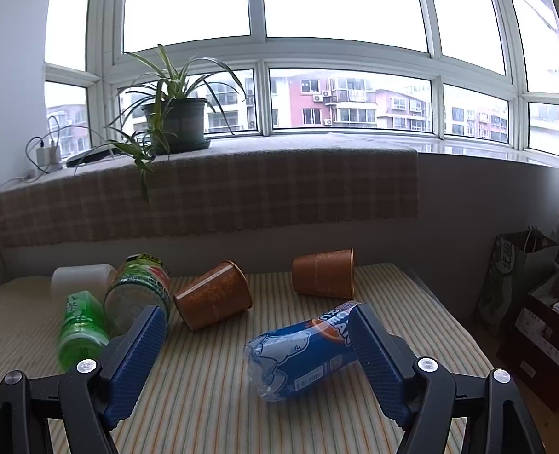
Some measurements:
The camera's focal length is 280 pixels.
Ranking the red-green can seen at (139, 290) and the green bottle seen at (80, 328) by depth, the farther comes out as the red-green can.
The camera is separated from the blue bottle seen at (299, 357) by 217 millimetres.
When point (225, 90) and point (50, 223) are compared by camera distance, the farther is point (225, 90).
Between point (392, 48) and point (232, 298), the one lying at greater depth is point (392, 48).
From the viewpoint of this photo, the white cup seen at (82, 279) is 316 millimetres away.
In camera coordinates, point (332, 372) has a depth of 238 millimetres.
